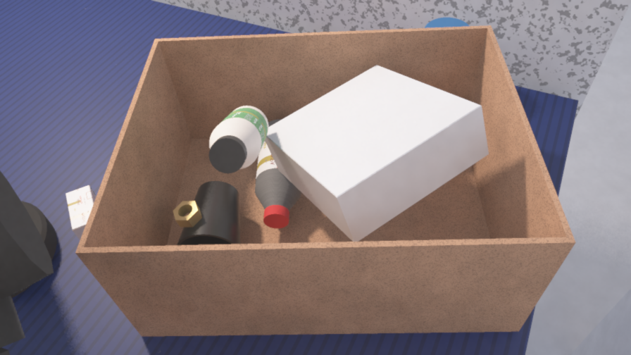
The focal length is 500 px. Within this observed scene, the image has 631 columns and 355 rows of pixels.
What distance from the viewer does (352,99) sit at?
0.552 m

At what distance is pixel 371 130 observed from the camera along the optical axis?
0.490 m

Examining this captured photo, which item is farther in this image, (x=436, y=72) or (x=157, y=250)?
(x=436, y=72)

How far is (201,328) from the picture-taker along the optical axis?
1.697ft

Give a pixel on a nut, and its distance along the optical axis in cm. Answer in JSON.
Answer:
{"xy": [185, 209], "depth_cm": 54.8}

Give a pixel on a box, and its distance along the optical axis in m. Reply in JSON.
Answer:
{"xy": [377, 147], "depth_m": 0.464}

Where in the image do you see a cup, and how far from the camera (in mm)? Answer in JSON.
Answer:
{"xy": [215, 216], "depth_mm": 547}

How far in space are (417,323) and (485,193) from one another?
0.193 meters

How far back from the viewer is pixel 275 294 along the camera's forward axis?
0.457 meters

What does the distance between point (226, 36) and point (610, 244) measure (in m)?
1.348

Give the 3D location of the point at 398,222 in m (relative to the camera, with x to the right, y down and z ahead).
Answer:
(0.102, 0.055, 0.610)

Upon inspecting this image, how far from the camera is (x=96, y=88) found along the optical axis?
0.815 meters

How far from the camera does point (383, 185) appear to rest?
17.55 inches

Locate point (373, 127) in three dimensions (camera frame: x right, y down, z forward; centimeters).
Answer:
(5.8, -5.0, 49.4)

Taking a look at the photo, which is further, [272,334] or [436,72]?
[436,72]

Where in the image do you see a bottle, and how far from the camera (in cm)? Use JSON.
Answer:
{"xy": [238, 139], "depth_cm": 41.4}

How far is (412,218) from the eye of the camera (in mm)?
612

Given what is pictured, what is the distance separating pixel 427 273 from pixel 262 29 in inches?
24.42

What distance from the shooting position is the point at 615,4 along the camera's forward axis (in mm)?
645

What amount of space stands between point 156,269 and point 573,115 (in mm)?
611

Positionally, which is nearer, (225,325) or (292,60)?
(225,325)
